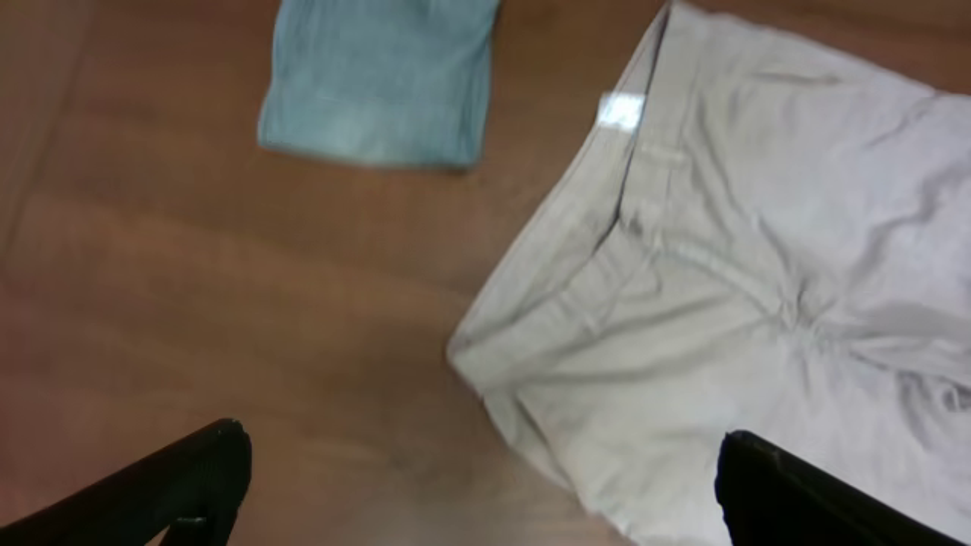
Left/right offset of the cloth @ (375,100) with respect to the end effector? Tell me briefly.
=> Something like 0.110 m left.
How far forward, along the gripper's axis, is the cloth @ (375,100) from the tips of the jaws? Tell me briefly.
=> 0.436 m or so.
In the picture from the camera on the wrist, what's the up/down difference between the cloth @ (375,100) and the gripper's direction line? Tell me briefly.
=> About 0.013 m up.
